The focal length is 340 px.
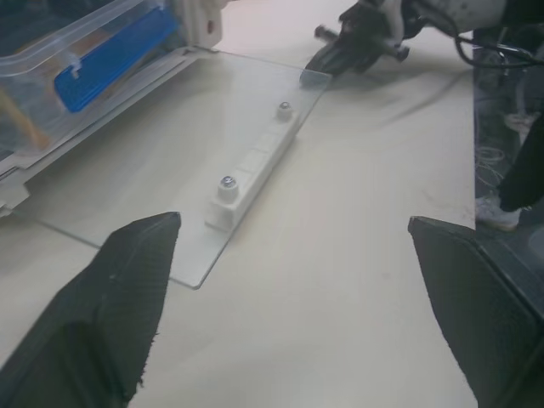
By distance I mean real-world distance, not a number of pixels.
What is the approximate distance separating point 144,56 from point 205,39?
0.086 meters

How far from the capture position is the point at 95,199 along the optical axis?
22.9 cm

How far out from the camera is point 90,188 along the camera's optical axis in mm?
237

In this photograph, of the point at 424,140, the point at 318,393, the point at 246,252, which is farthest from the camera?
the point at 424,140

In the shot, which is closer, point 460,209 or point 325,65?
point 460,209

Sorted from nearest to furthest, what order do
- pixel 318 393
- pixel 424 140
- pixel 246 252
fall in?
pixel 318 393 < pixel 246 252 < pixel 424 140

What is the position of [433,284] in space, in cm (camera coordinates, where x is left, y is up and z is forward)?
(-4.2, -2.0, 8.5)

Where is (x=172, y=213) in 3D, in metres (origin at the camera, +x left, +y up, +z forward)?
(0.028, -0.002, 0.096)

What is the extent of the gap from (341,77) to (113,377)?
0.352 meters

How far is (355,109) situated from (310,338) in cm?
22.6

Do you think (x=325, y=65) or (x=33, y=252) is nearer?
(x=33, y=252)

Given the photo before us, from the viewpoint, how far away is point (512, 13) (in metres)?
0.326

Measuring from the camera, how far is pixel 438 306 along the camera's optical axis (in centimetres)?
8.3

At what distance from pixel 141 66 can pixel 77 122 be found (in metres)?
0.090

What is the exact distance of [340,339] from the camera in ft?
0.537

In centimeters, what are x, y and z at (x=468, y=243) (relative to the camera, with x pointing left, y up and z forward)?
(-4.3, -0.8, 7.3)

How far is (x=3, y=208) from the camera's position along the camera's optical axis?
192 mm

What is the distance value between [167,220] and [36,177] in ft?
0.692

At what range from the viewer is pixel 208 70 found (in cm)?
36.3

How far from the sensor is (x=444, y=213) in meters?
0.230

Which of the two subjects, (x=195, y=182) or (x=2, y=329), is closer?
(x=2, y=329)

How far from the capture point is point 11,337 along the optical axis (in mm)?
164
